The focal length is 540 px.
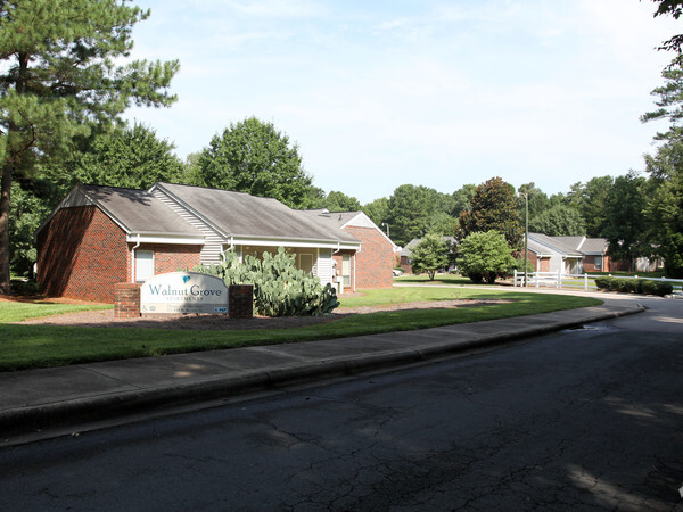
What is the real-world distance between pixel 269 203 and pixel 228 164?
24.9 meters

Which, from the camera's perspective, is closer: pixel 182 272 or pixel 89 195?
pixel 182 272

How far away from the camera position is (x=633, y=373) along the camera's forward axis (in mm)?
8849

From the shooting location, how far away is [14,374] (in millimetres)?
6731

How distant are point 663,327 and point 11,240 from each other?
44202 mm

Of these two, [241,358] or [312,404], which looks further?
[241,358]

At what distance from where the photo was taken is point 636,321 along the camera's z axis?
17.8m

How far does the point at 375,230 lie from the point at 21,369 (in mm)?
31961

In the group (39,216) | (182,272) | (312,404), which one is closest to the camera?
(312,404)

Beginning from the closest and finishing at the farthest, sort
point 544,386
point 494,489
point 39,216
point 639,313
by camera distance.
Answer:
point 494,489 → point 544,386 → point 639,313 → point 39,216

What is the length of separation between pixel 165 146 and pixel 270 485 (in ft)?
157

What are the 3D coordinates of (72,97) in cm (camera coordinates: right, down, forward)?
(-1059, -625, 2108)

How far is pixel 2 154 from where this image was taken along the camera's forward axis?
19.1 meters

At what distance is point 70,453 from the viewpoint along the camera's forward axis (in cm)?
473

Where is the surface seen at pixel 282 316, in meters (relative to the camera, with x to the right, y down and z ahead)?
(-1.76, 1.83, 16.08)

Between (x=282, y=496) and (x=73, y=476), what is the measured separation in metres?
1.70

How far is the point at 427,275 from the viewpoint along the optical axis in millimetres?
70914

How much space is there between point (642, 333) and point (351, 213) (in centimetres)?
2505

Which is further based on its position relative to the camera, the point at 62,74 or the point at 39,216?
the point at 39,216

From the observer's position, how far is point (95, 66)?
2194 centimetres

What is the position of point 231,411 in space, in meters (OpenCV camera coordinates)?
(-1.28, 1.81, 6.23)

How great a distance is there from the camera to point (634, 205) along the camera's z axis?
2650 inches

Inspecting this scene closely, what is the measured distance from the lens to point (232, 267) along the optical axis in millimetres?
17148
